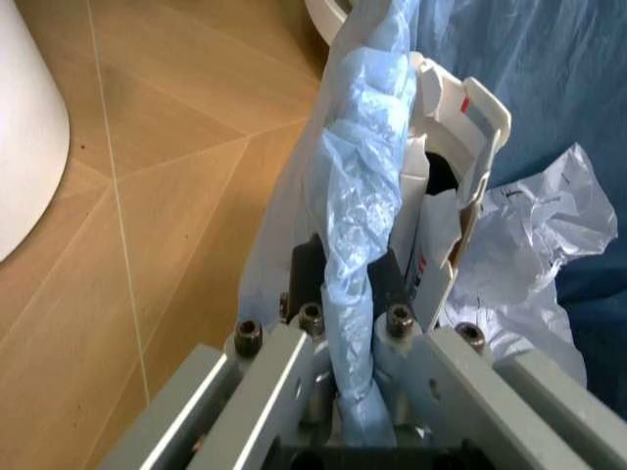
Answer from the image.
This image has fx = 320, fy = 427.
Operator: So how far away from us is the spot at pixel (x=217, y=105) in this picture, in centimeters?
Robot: I'd estimate 52.6cm.
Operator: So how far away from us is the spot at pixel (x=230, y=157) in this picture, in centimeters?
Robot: I'd estimate 49.3cm.
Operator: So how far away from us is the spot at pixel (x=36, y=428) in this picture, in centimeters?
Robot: I'd estimate 33.7cm.
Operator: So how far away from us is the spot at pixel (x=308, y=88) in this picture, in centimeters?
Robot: I'd estimate 56.6cm.
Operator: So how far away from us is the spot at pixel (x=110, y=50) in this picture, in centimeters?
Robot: I'd estimate 53.5cm.
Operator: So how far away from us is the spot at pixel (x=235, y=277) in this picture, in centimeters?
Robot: I'd estimate 42.7cm.
